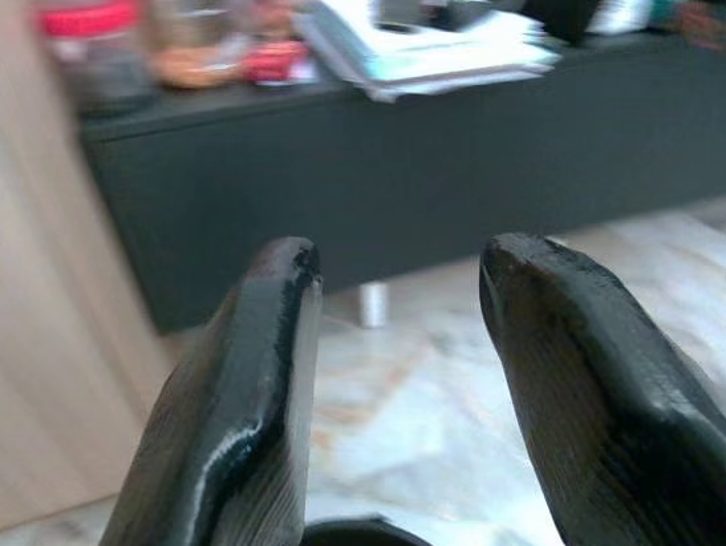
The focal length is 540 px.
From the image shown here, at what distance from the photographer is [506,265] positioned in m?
0.084

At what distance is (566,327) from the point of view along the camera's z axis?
0.067m

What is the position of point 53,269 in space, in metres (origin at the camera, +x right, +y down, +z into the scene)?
(-0.280, -0.004, 0.475)

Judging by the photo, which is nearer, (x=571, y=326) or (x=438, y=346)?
(x=571, y=326)

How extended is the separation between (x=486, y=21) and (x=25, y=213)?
21.19 inches

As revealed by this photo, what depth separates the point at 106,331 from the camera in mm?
538

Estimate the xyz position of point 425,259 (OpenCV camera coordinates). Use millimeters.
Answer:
(96, -21, 840)

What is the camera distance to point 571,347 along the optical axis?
0.214 ft

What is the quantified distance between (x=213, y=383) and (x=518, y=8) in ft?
2.844

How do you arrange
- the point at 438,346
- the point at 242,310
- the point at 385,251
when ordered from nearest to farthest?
1. the point at 242,310
2. the point at 385,251
3. the point at 438,346

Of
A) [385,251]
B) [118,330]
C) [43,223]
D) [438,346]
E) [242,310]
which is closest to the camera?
[242,310]

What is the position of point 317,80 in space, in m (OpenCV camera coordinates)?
(-0.055, -0.234, 0.653)

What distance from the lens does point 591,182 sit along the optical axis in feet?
2.781

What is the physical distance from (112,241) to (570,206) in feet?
2.205

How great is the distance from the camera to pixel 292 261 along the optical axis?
7.6cm

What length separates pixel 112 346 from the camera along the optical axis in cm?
55.2

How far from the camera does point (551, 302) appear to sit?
70mm

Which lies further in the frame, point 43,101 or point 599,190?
point 599,190

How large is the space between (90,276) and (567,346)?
534mm

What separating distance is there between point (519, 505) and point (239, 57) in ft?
2.392

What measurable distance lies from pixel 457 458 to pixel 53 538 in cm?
61.6

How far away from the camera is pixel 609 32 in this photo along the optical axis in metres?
0.759

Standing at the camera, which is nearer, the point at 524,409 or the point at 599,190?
the point at 524,409
